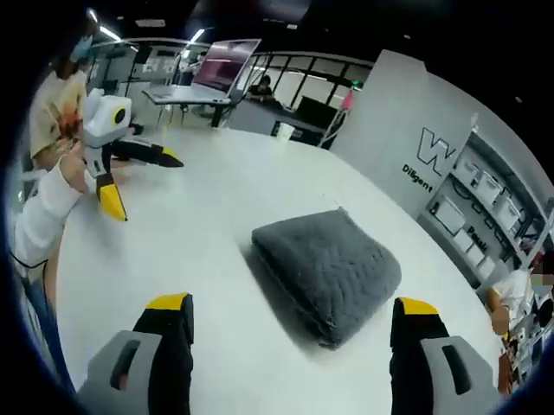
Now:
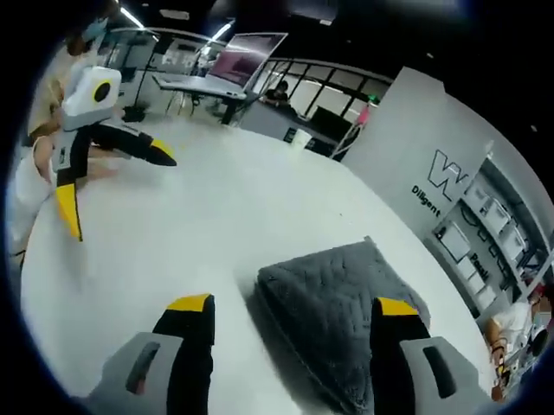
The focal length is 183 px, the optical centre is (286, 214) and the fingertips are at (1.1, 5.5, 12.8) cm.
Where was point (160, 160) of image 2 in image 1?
[171, 163]
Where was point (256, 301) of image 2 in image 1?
[253, 258]
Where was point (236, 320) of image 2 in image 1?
[238, 274]
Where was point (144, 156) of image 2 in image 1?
[157, 162]
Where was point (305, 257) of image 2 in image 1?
[288, 221]
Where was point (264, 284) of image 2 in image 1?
[257, 240]
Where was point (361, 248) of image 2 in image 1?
[334, 215]
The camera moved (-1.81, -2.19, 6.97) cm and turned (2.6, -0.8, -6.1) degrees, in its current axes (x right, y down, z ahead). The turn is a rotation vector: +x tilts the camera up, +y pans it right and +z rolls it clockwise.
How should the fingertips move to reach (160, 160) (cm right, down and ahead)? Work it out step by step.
In image 1: (171, 163)
Lens distortion: too large to triangulate
Depth by eye ≈ 19.2 cm
Right of the camera ≈ -16.6 cm
Down from the camera ≈ -7.2 cm
Offset = (right, down, depth) − fingertips = (-16.6, -7.2, 19.2) − (1.1, 5.5, 12.8) = (-17.7, -12.7, 6.4) cm
Would closing now pinch that exact spot? no
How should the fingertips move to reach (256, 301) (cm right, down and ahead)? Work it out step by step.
In image 1: (253, 258)
Lens distortion: too large to triangulate
Depth by eye ≈ 17.1 cm
Right of the camera ≈ -3.1 cm
Down from the camera ≈ 8.9 cm
Offset = (right, down, depth) − fingertips = (-3.1, 8.9, 17.1) − (1.1, 5.5, 12.8) = (-4.2, 3.4, 4.3) cm
Would closing now pinch that exact spot? no
